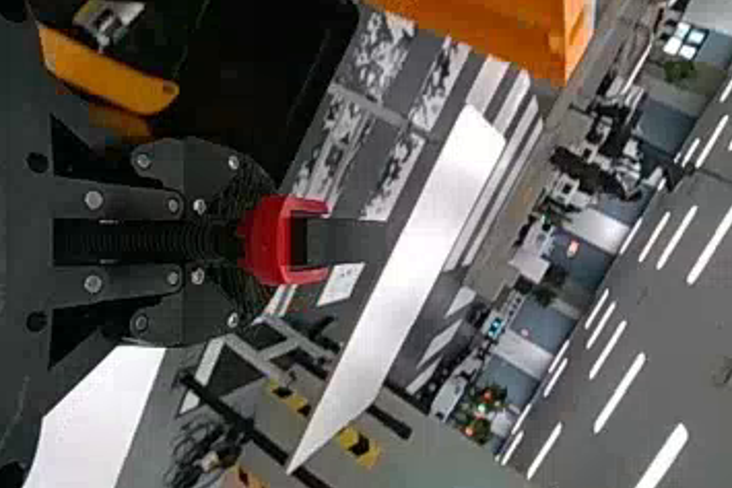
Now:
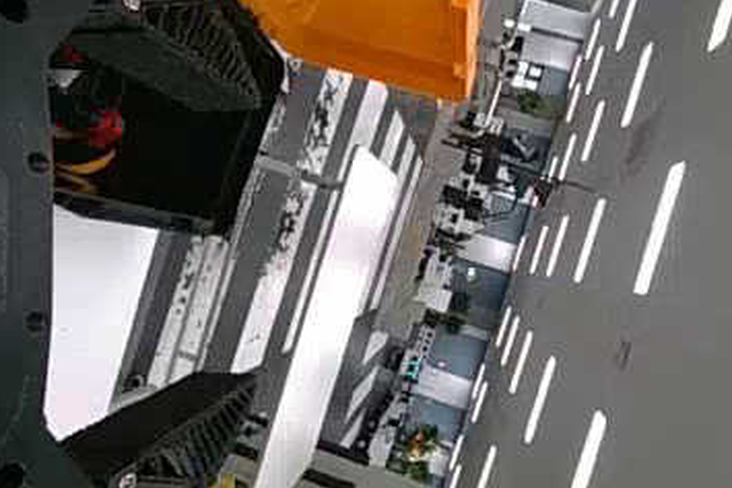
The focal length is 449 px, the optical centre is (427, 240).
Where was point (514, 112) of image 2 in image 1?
[658, 81]
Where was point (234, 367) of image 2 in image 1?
[322, 298]
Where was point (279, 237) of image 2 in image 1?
[382, 182]
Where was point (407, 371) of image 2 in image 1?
[488, 331]
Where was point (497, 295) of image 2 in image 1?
[597, 276]
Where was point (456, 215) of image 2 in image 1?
[570, 185]
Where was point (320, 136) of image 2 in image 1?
[439, 86]
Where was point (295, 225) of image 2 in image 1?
[400, 172]
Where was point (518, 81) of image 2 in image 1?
[673, 46]
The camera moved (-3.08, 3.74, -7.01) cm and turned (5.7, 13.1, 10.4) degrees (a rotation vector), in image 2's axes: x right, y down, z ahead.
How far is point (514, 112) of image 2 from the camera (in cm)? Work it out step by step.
Match in image 1: (658, 81)
Lens distortion: small
Corrected for the turn = (658, 81) rotated by (-5.7, -13.1, -10.4) degrees = (511, 114)
Disparity in x = 511 - 514 = -3 px, too small to triangulate
Depth ≈ 1327.7 cm
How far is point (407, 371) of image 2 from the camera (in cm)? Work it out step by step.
Match in image 1: (488, 331)
Lens distortion: small
Corrected for the turn = (488, 331) rotated by (-5.7, -13.1, -10.4) degrees = (405, 374)
Disparity in y = 374 - 371 = 3 px, too small to triangulate
Depth ≈ 1152.4 cm
